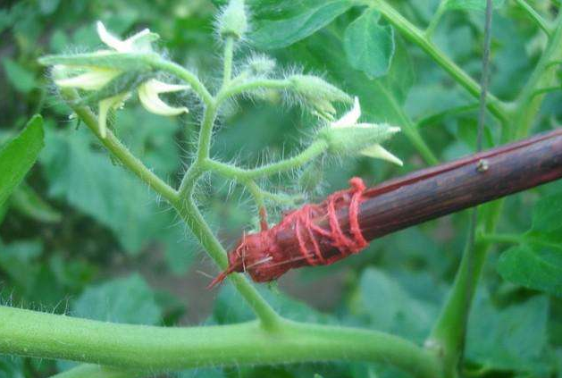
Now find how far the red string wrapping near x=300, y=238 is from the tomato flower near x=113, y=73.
Roughly 48 millimetres in a straight line.
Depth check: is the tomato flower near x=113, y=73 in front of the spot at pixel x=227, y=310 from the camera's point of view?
yes
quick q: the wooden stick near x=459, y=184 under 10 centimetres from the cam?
no
